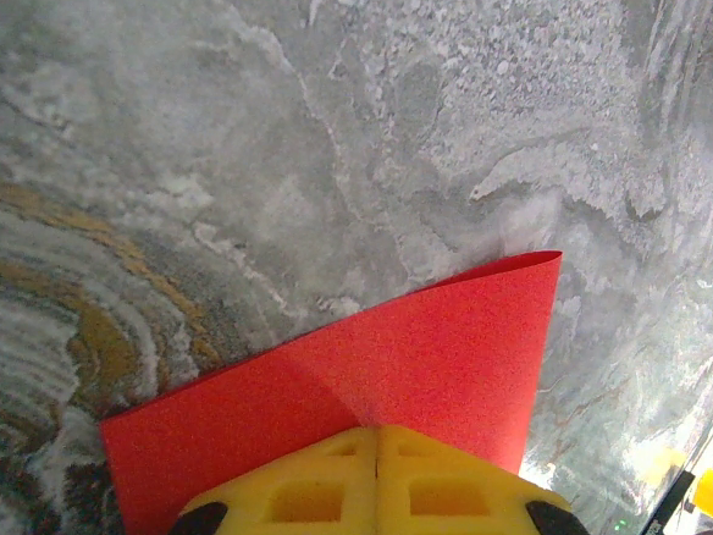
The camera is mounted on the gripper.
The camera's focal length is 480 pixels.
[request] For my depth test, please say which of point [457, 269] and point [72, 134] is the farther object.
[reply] point [457, 269]
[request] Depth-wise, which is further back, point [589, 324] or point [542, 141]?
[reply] point [589, 324]
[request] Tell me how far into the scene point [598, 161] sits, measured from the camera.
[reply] ~12.6 cm
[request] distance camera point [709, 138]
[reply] ~18.7 cm
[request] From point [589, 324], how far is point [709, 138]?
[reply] ~10.1 cm
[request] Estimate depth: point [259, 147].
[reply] ~6.1 cm
